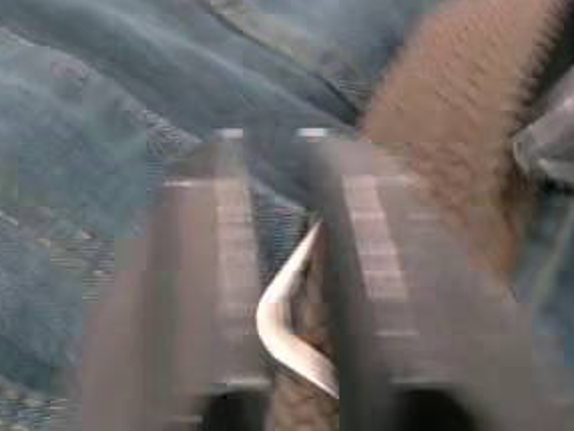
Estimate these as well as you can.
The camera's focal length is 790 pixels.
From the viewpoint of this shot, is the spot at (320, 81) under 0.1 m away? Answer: no
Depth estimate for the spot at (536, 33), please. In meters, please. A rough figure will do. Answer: 0.17 m.
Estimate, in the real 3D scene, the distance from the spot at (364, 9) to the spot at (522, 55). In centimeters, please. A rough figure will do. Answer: ~8 cm
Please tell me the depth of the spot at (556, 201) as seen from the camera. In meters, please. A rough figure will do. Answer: That's 0.19 m.
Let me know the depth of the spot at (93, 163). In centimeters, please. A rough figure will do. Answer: Its depth is about 17 cm.
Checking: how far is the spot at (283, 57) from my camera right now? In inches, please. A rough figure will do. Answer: 9 in or so.
